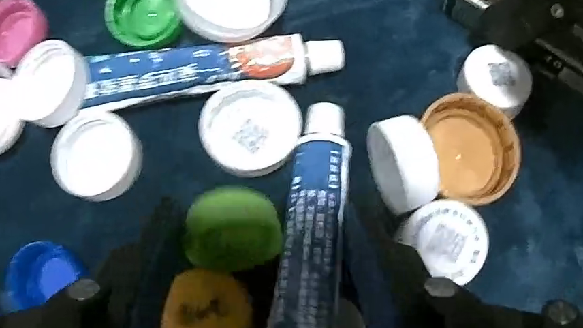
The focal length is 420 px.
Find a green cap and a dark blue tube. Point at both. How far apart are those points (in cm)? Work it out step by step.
Green cap: pixel (232, 229), depth ≈ 12.7 cm
Dark blue tube: pixel (310, 262), depth ≈ 10.7 cm
Gap across the image ≈ 2.3 cm
Depth gap = 12.7 − 10.7 = 2.0 cm
Distance = √(gap across the image² + depth gap²) = √(2.3² + 2.0²) = 3.0 cm
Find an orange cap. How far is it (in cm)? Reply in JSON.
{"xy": [205, 310], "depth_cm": 11.7}
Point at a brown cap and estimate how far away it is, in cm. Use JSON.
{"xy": [470, 157], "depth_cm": 13.6}
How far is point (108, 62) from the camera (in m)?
0.150
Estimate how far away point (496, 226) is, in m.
0.128
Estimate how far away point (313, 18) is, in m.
0.162
